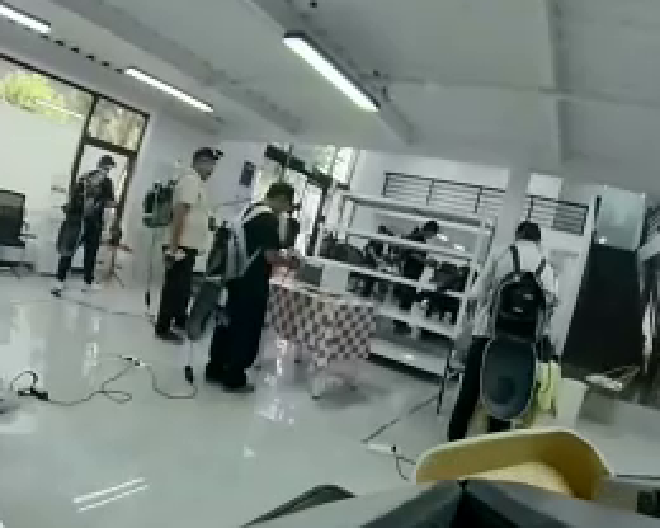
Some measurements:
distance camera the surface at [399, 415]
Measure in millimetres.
2862 millimetres.
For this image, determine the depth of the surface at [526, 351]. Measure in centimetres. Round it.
190 centimetres.
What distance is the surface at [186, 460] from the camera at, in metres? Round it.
1.83 metres.
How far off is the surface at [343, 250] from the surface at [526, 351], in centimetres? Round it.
315 centimetres.
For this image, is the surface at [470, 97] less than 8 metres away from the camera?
Yes.
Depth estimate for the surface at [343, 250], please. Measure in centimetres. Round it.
484 centimetres.
